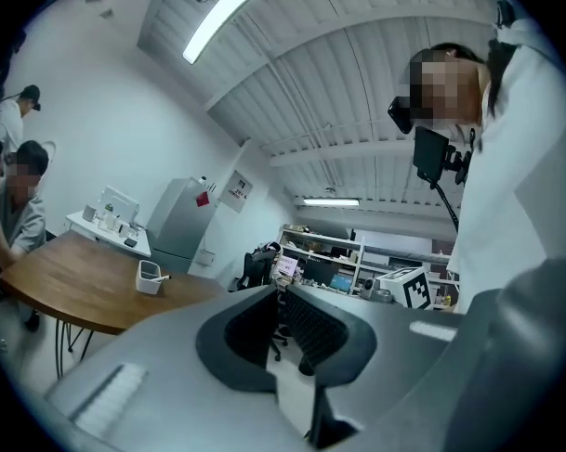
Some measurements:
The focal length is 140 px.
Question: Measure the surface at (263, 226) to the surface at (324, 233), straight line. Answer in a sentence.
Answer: The surface at (324, 233) lies at a distance from the surface at (263, 226) of about 2.41 m.

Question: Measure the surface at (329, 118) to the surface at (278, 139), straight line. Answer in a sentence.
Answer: The surface at (278, 139) lies at a distance from the surface at (329, 118) of about 1.01 m.

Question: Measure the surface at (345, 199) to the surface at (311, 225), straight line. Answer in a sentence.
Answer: The surface at (311, 225) lies at a distance from the surface at (345, 199) of about 1.96 m.

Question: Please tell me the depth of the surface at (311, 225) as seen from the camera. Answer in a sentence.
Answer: The estimated depth of the surface at (311, 225) from the camera is 4.41 m.

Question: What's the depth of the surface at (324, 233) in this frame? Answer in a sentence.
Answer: The distance from the camera to the surface at (324, 233) is 4.67 m.

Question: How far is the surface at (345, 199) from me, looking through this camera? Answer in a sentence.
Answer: The camera sees the surface at (345, 199) at a depth of 2.52 m.

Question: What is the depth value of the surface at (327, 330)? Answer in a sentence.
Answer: Measured from the camera, the surface at (327, 330) is 0.06 m away.

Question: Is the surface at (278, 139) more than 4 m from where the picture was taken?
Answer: no

